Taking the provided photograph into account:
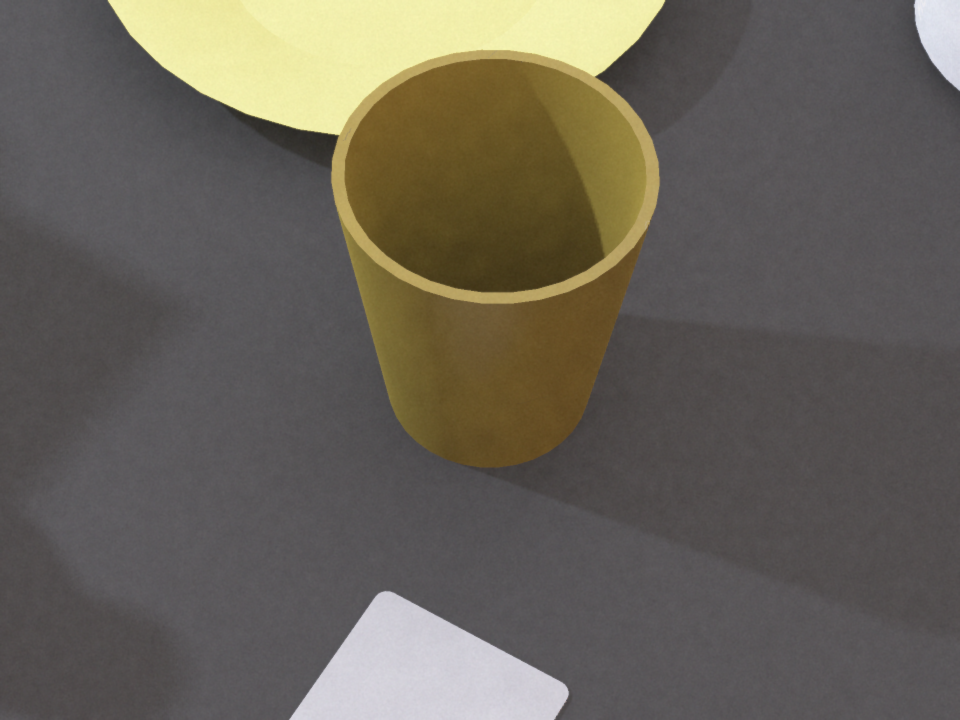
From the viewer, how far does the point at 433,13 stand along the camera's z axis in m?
0.655

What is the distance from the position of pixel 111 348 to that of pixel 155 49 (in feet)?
0.304

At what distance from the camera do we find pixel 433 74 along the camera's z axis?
53.4 cm

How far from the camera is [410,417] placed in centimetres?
56.4

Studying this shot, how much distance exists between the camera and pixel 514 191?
56.6cm

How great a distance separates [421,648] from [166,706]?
2.46 inches

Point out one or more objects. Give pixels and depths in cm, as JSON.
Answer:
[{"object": "cup", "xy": [493, 219], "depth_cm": 57.4}]

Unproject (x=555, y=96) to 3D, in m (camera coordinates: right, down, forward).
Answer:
(0.018, -0.064, 0.539)

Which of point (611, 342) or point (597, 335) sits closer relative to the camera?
point (597, 335)

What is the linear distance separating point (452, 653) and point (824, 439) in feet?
0.377

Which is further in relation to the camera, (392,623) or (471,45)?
(471,45)

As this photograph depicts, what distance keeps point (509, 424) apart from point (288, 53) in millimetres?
154

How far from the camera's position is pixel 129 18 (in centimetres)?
63.4

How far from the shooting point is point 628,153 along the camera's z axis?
52.8 centimetres

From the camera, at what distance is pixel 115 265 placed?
1.988 feet

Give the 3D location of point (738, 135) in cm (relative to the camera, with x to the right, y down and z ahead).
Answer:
(7.4, -6.4, 63.6)

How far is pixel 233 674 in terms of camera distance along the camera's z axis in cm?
53.6

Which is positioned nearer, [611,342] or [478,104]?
[478,104]
